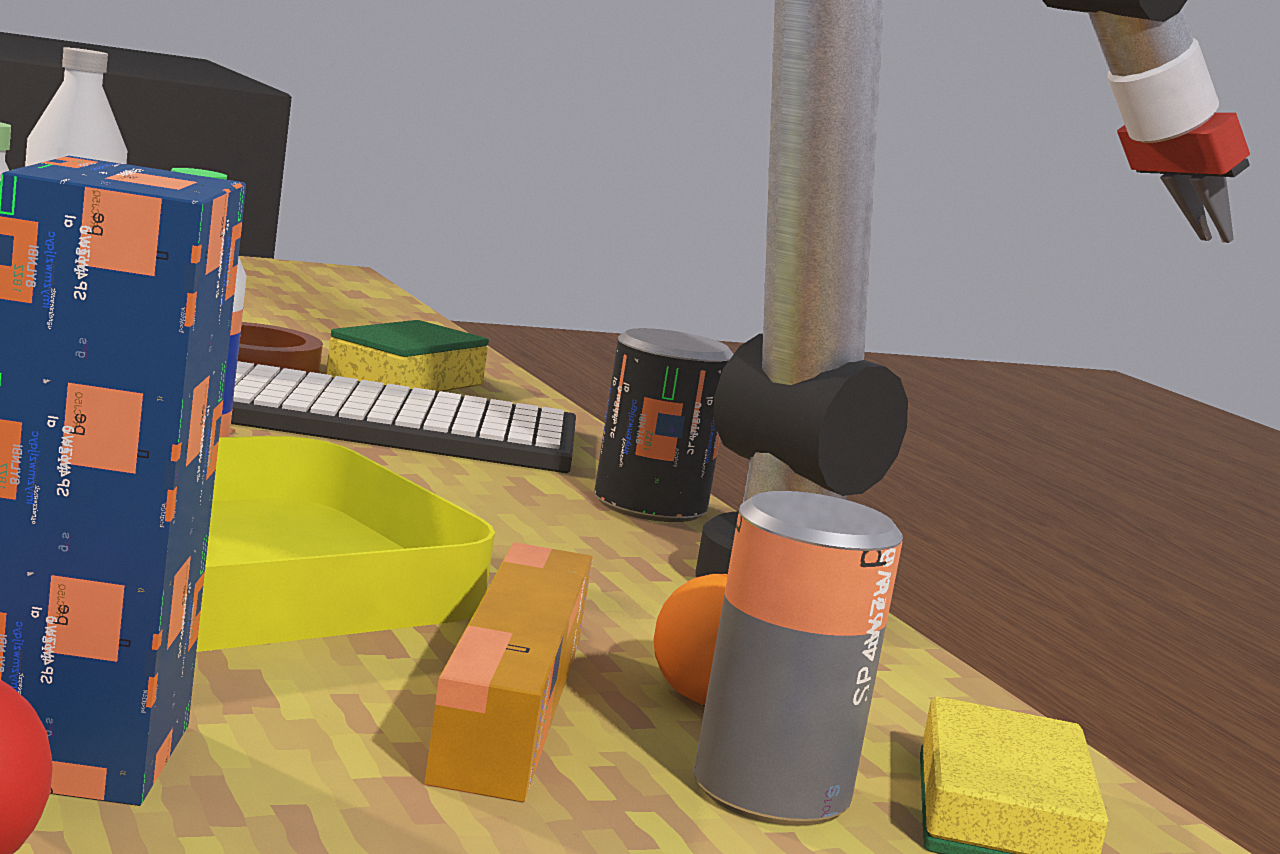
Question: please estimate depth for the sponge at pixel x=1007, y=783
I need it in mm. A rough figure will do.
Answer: 715 millimetres.

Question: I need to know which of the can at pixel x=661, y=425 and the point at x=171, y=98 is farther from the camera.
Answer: The point at x=171, y=98.

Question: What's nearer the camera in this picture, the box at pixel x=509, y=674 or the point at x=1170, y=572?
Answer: The box at pixel x=509, y=674.

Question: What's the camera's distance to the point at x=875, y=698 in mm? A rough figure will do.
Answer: 871 millimetres.

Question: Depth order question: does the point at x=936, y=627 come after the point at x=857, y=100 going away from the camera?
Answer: Yes.

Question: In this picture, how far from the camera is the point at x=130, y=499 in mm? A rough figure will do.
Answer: 618 millimetres.

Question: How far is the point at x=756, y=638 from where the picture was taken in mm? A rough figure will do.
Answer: 699 millimetres.

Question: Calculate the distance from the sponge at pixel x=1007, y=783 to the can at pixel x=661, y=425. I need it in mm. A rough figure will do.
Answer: 435 millimetres.

